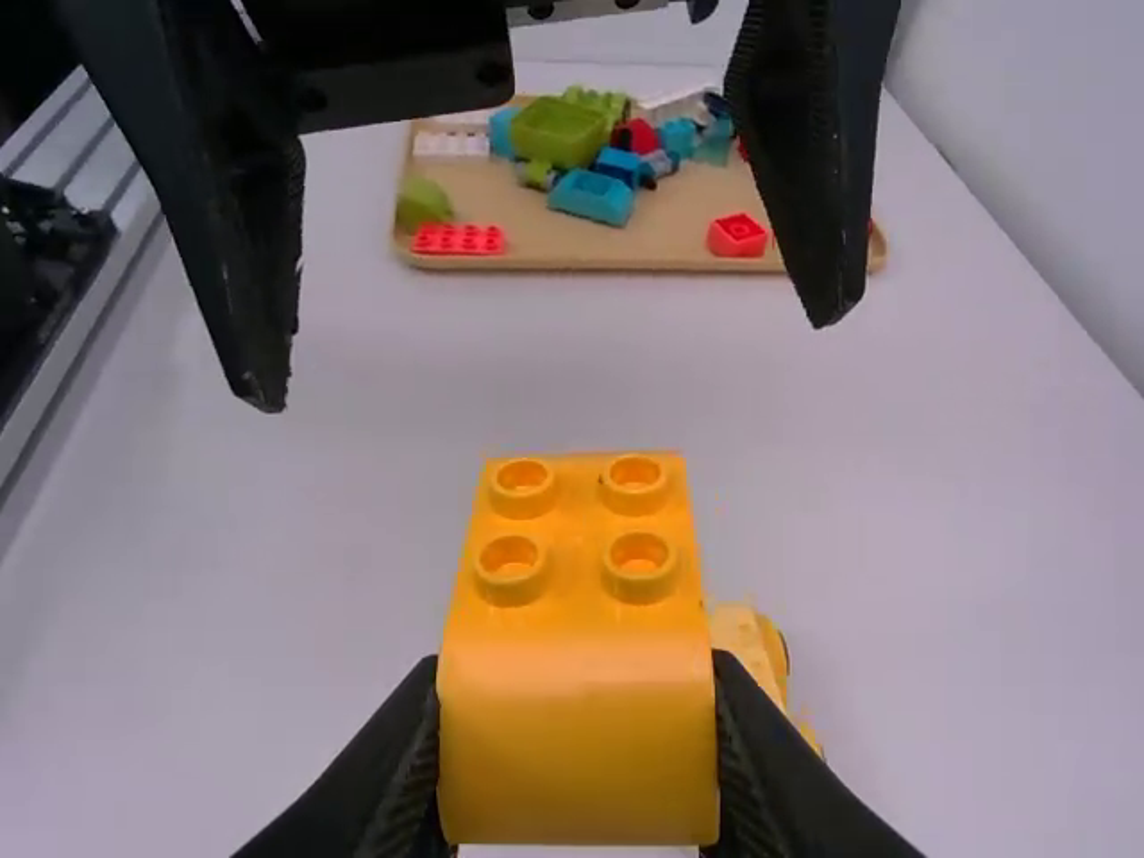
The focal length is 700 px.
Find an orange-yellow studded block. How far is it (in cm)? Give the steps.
Position in the image: (578, 683)
Opposite edges: (442, 649), (710, 649)
Size in the image = 710 - 442 = 268 px
Actual size ≈ 3.1 cm
Depth = focal length · actual size / size in the image = 700 · 3.1 / 268 = 8.1 cm
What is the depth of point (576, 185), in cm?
54.7
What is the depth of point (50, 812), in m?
0.27
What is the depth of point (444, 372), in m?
0.43
